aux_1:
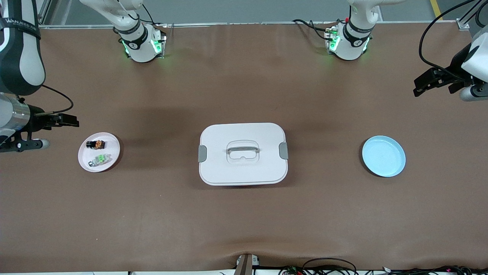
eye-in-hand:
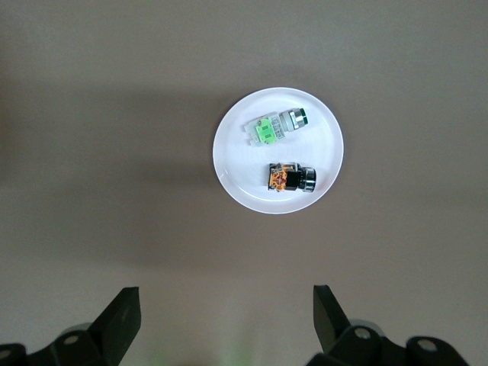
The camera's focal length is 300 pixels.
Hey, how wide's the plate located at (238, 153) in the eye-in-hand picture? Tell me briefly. About 18.3cm.
